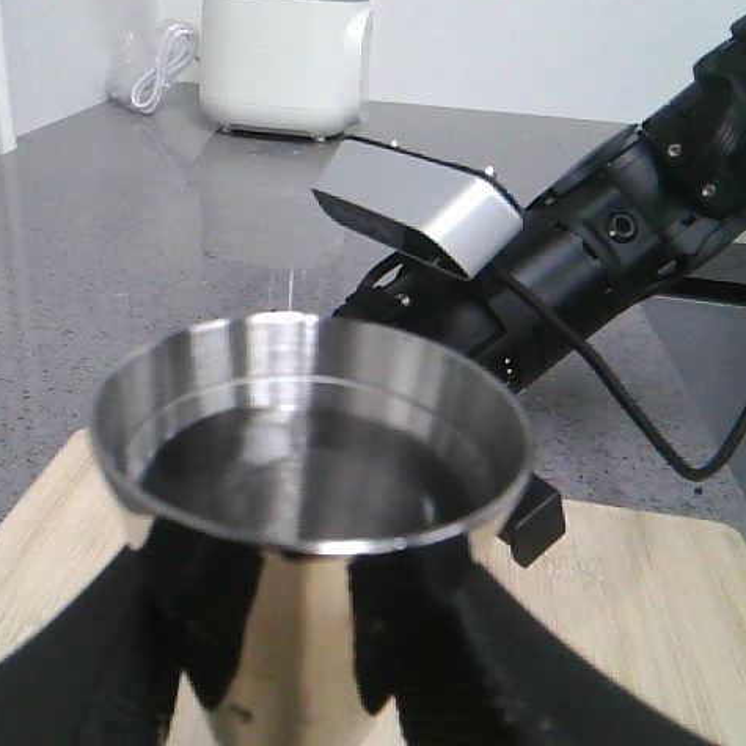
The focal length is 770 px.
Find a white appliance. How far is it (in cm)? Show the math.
Pixel: (286, 63)
Endpoints: (200, 66), (368, 66)
Size in the image = 368 − 200 = 168 px
Real size ≈ 20.7 cm
Distance = focal length × real size / size in the image = 770 × 20.7 / 168 = 94.9 cm
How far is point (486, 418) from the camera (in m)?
0.10
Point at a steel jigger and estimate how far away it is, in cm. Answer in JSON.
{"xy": [310, 449], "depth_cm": 10.9}
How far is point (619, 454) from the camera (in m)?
0.39
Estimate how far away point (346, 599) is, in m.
0.07
